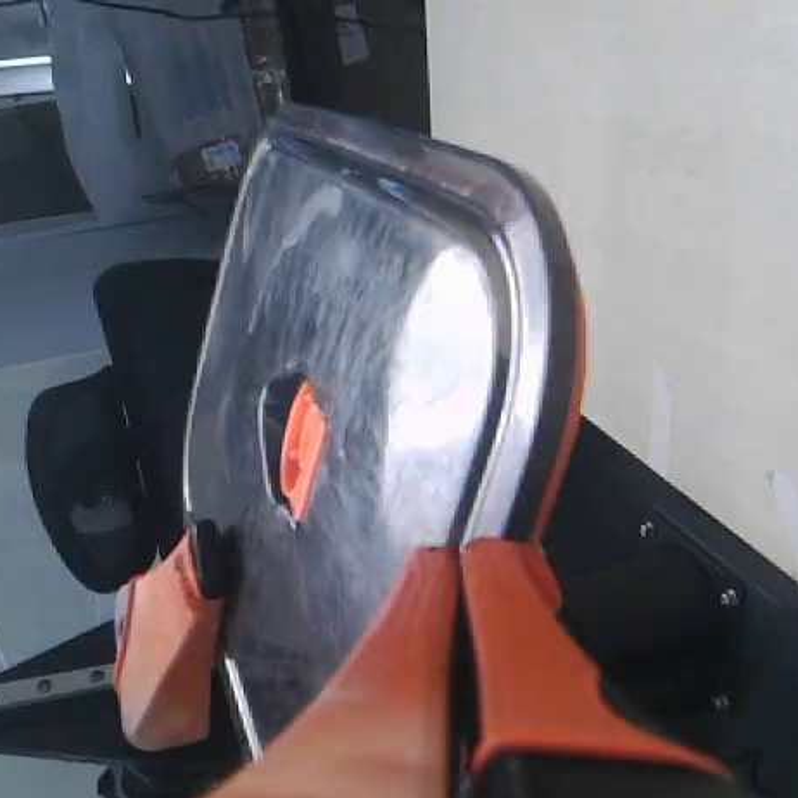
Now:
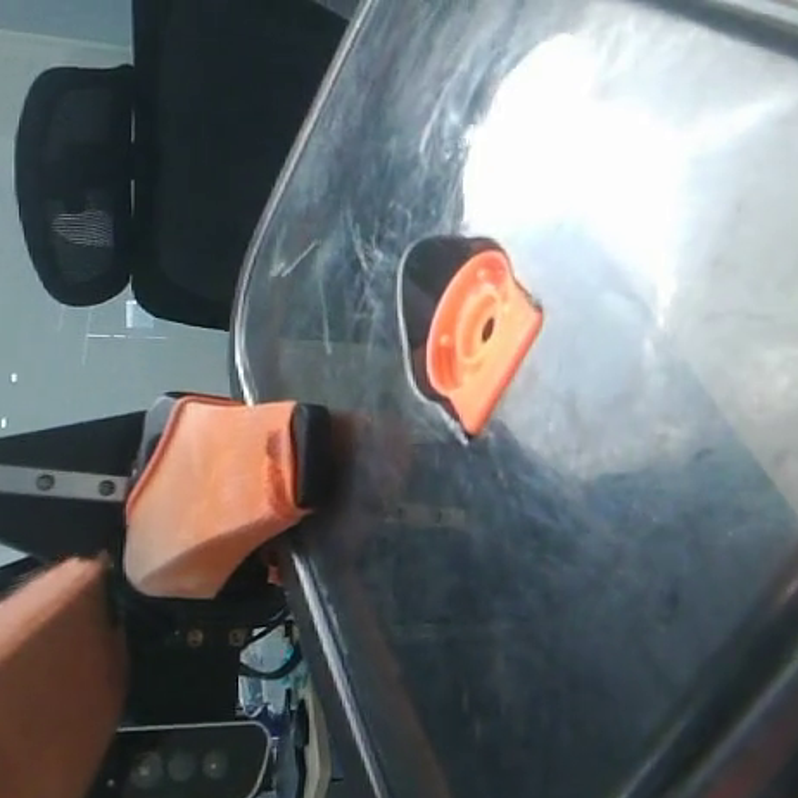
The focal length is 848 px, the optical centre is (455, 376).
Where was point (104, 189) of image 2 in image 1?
[113, 477]
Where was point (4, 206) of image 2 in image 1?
[25, 522]
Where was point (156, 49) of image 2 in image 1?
[128, 345]
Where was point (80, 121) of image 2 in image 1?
[78, 427]
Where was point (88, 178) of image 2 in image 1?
[97, 473]
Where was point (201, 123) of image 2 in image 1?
[182, 392]
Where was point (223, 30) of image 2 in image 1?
[181, 310]
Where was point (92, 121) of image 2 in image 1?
[88, 423]
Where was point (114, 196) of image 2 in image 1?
[124, 480]
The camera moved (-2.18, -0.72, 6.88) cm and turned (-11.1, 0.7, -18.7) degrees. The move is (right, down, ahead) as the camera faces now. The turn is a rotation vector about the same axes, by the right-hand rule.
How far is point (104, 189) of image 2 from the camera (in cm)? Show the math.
Match in image 1: (113, 477)
Lens distortion: small
Corrected for the turn = (113, 477) rotated by (11.1, -0.7, 18.7) degrees = (110, 197)
Disparity in y = 197 - 189 = 8 px, too small to triangulate
Depth by eye ≈ 89.9 cm
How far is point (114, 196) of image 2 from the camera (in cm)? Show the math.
Match in image 1: (124, 480)
Lens distortion: small
Corrected for the turn = (124, 480) rotated by (11.1, -0.7, 18.7) degrees = (120, 203)
Disparity in y = 203 - 196 = 7 px, too small to triangulate
Depth by eye ≈ 90.6 cm
